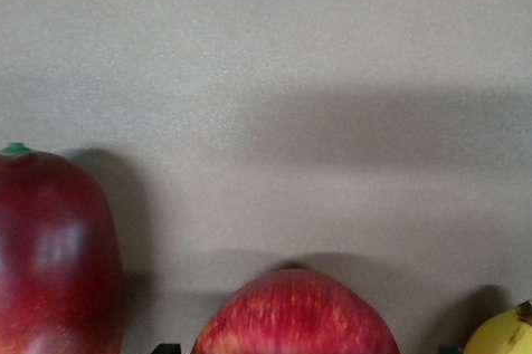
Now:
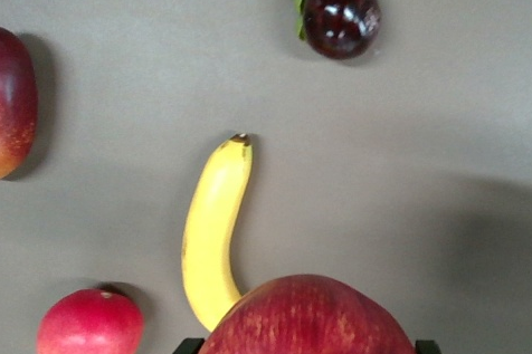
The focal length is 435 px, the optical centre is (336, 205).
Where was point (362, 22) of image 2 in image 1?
out of view
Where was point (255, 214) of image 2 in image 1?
out of view
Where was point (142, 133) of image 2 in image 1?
hidden
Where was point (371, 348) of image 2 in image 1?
moved
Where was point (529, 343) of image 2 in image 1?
out of view
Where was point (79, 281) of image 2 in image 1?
out of view
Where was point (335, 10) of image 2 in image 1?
out of view
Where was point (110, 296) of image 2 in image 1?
out of view
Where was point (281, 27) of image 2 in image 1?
out of view
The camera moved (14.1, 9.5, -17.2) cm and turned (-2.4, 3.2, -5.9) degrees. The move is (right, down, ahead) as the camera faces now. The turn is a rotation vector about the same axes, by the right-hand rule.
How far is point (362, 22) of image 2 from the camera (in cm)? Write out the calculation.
Same point in image 1: out of view, so can't triangulate
Estimated depth ≈ 30.0 cm
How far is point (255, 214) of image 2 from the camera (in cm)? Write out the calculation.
Same point in image 1: out of view, so can't triangulate
Estimated depth ≈ 38.3 cm
